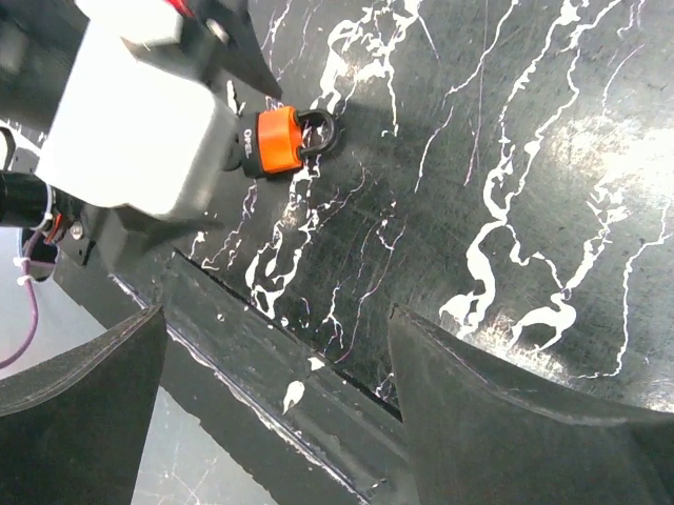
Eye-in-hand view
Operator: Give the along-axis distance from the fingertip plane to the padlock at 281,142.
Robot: Around 18.4 cm forward.
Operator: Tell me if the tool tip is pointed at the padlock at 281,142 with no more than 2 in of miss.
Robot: no
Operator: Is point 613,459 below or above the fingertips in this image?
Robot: Point 613,459 appears below the fingertips in the image.
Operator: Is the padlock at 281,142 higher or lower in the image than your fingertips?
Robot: The padlock at 281,142 is higher in the image.
